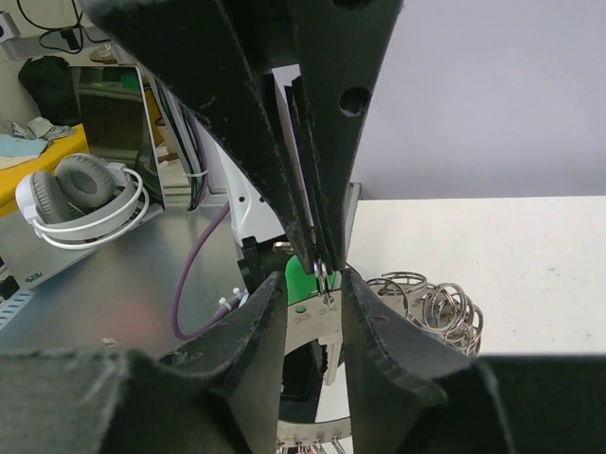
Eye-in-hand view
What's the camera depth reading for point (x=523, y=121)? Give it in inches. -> Point (x=523, y=121) sits about 22.8 in away.
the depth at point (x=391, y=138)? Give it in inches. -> Around 25.4 in.
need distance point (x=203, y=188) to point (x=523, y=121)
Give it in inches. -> ~21.2 in
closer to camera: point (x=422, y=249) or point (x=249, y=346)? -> Closer: point (x=249, y=346)
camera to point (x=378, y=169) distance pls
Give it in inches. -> About 26.9 in from the camera.
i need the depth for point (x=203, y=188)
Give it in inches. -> About 29.7 in.
